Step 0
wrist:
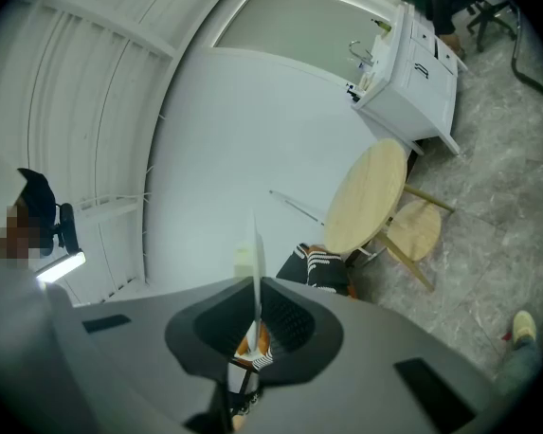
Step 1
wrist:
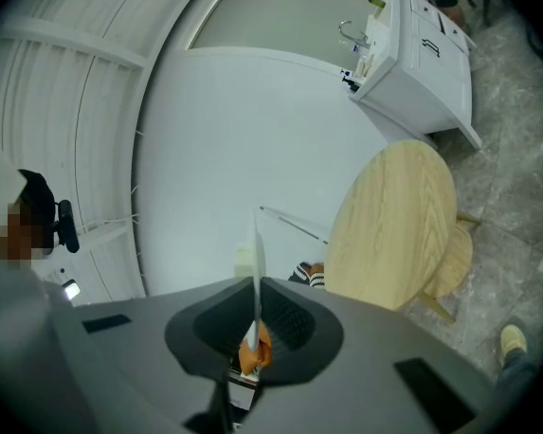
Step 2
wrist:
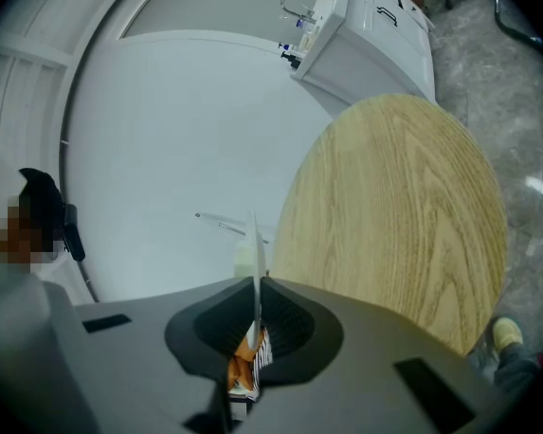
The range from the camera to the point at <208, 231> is 0.945 meters.
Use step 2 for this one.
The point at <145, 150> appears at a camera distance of 0.698 meters.
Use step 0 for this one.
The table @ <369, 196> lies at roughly 0.507 meters from the camera.
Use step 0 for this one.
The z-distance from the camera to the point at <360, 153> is 1.072 meters.
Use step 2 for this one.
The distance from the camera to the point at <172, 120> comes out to 0.667 meters.
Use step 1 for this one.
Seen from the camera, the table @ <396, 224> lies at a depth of 0.300 meters.
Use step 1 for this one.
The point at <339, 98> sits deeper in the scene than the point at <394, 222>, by 0.461 meters.
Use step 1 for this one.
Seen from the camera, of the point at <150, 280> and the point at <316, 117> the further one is the point at <150, 280>.
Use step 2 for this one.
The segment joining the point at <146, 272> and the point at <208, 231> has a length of 0.827 meters.
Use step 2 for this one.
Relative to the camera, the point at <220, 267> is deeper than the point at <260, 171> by 0.212 meters.
